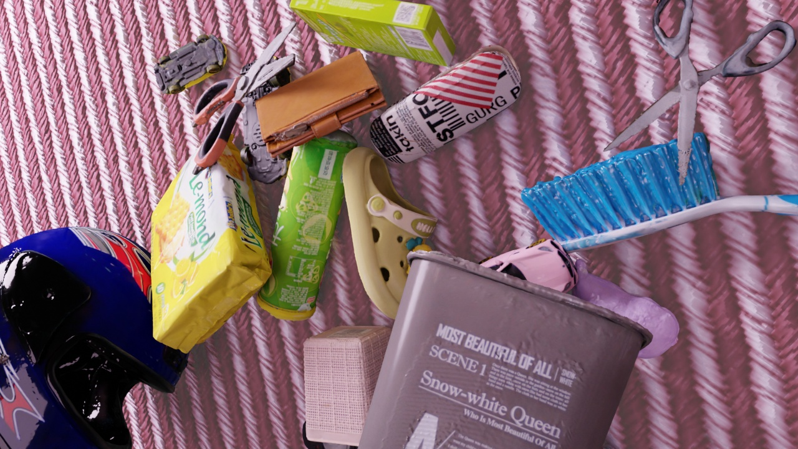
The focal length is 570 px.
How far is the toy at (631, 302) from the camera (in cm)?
53.5
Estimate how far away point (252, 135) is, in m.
0.664
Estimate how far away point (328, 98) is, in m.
0.590
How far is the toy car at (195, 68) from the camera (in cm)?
73.6
